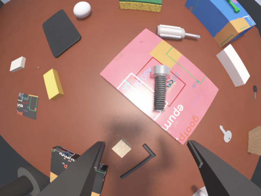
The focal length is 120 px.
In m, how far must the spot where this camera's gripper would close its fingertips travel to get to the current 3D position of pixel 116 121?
0.123

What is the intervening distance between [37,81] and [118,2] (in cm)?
27.7

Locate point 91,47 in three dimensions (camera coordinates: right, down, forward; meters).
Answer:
(-0.081, -0.105, 0.223)

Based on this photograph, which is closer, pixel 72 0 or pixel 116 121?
pixel 116 121

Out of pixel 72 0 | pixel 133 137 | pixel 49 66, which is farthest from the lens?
pixel 72 0

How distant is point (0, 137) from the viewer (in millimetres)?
1069

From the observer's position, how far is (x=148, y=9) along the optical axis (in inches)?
8.89

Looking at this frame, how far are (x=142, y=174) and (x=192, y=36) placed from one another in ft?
0.957

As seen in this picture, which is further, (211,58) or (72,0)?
(72,0)

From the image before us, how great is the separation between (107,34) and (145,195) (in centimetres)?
34.4

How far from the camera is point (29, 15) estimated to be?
0.256 meters

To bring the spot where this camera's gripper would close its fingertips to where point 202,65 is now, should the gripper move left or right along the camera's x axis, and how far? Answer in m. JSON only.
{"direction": "right", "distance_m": 0.138}

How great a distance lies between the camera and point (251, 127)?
0.190 metres

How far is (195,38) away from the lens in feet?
0.723

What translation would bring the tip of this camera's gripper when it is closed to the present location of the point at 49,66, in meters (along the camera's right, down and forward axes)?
(-0.195, -0.107, 0.135)

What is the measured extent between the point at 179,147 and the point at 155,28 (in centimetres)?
24.6

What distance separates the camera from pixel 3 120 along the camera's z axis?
8.27 inches

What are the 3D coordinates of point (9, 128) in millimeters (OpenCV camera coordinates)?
(-343, 87, 206)

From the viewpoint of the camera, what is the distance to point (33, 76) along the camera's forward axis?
8.69 inches

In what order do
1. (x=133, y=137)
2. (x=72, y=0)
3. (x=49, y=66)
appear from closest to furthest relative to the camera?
(x=133, y=137) < (x=49, y=66) < (x=72, y=0)

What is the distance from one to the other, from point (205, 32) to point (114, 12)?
0.227m

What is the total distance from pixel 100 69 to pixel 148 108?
0.113 m

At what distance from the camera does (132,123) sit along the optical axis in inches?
7.97

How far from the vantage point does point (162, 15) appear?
0.755 ft

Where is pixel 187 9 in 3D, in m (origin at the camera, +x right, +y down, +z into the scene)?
(0.152, -0.235, 0.233)

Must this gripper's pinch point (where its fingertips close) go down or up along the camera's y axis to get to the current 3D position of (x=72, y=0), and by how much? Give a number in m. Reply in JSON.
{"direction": "up", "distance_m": 0.335}
